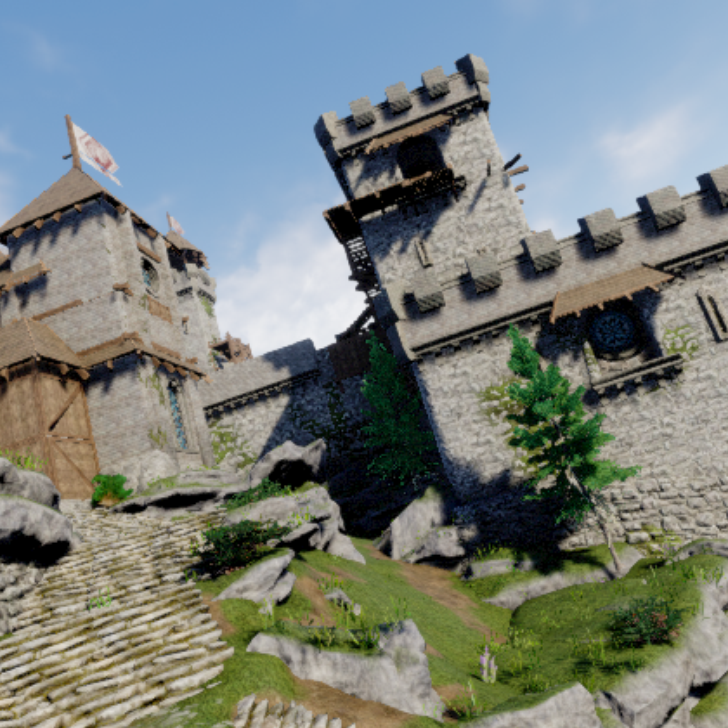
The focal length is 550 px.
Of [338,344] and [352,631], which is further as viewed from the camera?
[338,344]

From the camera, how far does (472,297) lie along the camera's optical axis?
28012 millimetres

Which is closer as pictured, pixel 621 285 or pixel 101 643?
pixel 101 643

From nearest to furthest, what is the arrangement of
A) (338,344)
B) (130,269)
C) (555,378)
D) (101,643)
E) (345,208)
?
1. (101,643)
2. (555,378)
3. (130,269)
4. (345,208)
5. (338,344)

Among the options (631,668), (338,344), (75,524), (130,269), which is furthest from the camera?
(338,344)

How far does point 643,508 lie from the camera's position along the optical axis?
24.0 meters

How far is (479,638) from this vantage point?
1733 cm

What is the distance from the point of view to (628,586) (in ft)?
60.9

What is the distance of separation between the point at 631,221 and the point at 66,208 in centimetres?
2918

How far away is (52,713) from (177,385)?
23.1 metres

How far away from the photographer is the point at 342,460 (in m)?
41.5

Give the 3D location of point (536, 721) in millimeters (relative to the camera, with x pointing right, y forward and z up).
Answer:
(3440, 10594, -7122)

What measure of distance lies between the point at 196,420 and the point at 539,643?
21821 mm

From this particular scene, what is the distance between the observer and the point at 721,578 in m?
17.8

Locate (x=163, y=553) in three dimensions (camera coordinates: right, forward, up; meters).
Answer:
(-5.70, 15.82, -5.45)

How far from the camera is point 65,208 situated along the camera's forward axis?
3043 centimetres

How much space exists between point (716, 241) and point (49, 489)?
2951 centimetres

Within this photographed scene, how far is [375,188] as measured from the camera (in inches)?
1457

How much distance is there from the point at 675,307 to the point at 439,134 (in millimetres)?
19019

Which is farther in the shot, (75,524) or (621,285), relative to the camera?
(621,285)

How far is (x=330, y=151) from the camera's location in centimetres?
3797

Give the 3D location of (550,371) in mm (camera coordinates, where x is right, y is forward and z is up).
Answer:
(7611, 22334, -341)

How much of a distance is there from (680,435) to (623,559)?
22.0ft
